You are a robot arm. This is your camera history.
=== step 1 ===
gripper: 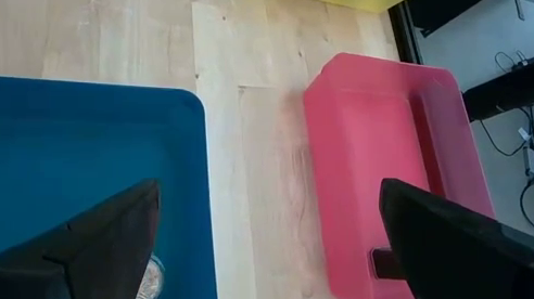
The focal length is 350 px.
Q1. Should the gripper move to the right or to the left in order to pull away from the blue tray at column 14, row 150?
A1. right

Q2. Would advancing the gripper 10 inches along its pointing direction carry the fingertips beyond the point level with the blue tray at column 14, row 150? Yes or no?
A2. yes

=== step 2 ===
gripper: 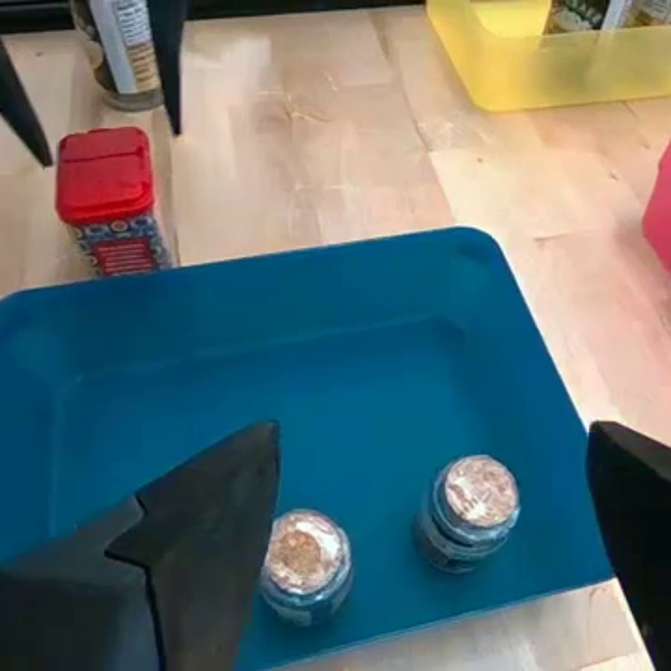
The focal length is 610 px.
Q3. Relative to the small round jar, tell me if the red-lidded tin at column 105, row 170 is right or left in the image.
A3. left

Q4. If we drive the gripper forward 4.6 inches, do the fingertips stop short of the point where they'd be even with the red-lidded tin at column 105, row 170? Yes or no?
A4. yes

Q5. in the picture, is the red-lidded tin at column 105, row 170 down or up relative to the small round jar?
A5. up

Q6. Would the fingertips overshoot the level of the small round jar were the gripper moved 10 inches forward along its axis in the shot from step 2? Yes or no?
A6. yes

